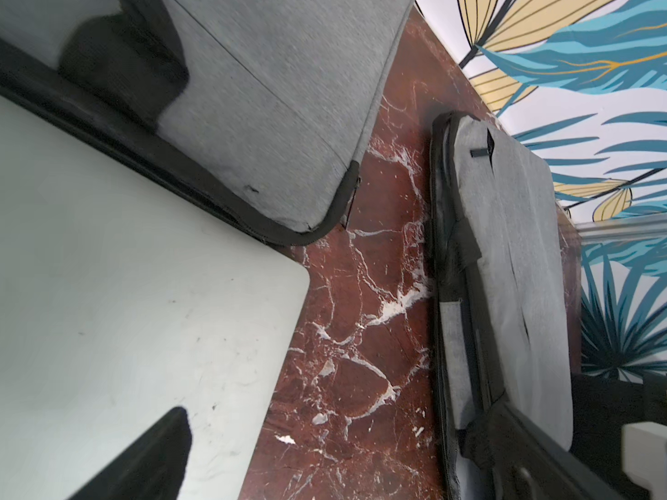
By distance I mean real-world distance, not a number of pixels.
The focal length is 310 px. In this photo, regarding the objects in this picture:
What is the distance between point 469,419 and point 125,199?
0.304 m

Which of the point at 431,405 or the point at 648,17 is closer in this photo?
the point at 431,405

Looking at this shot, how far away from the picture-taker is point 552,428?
36.5 centimetres

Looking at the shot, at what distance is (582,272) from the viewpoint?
696mm

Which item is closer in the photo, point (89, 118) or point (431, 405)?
point (89, 118)

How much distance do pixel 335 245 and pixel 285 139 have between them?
8.7 cm

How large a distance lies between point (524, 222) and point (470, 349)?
18.5cm

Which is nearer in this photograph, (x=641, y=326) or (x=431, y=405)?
(x=431, y=405)

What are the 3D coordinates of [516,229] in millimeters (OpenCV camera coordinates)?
(215, -23, 355)

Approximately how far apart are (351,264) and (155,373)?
0.147m

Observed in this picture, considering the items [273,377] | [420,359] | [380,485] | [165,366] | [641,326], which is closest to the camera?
[165,366]

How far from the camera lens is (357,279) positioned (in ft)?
0.826

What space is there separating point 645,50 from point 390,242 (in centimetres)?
39.3

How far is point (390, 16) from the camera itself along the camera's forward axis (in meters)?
0.251

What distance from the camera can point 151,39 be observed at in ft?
0.432

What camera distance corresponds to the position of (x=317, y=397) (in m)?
0.220

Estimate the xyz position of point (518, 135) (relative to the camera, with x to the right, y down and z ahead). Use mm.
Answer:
(316, -184, 512)

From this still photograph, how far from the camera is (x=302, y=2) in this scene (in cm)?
20.1

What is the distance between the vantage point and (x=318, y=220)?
0.663 feet

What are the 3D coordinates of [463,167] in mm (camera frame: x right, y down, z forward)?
(127, -76, 295)

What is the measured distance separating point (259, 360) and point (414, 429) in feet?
0.588

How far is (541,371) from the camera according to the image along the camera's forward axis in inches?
14.05

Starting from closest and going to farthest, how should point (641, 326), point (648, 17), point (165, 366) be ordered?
point (165, 366) → point (648, 17) → point (641, 326)
